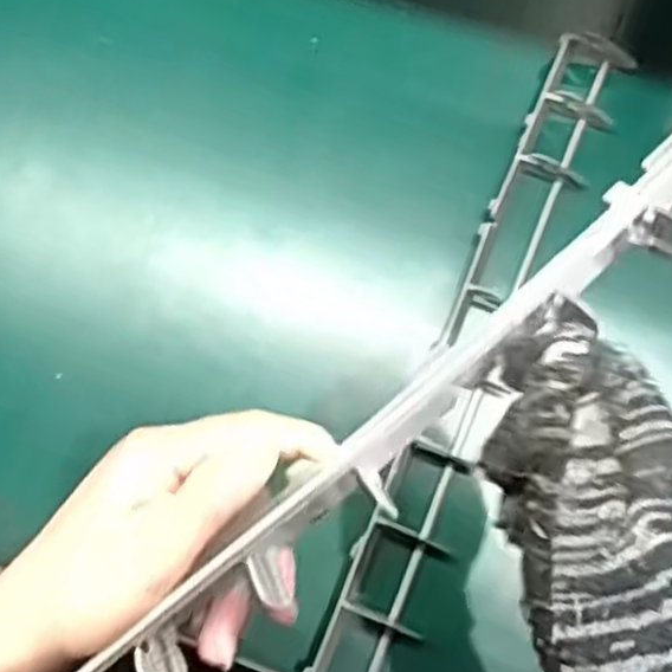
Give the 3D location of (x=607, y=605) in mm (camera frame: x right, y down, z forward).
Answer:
(78, 74, 269)

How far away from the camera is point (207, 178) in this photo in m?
0.556

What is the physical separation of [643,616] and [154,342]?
1.132 ft

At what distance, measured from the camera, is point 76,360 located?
541 millimetres

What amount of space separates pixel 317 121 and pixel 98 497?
0.316 meters

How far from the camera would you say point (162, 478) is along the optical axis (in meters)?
0.314

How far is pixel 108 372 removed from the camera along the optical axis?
0.540m

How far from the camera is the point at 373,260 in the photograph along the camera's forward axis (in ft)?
1.773

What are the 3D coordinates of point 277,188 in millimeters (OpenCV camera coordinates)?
(-38, -96, 553)

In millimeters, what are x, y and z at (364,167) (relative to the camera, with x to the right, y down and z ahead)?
(18, -110, 552)

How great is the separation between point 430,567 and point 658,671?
0.254 meters

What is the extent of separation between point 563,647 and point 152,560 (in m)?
0.131

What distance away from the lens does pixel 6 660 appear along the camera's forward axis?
314 mm

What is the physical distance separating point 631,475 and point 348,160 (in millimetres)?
325

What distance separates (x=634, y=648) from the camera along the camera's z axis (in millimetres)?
271

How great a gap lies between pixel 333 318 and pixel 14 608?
0.854ft

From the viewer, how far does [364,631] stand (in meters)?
0.519

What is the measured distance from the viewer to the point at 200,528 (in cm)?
31.0
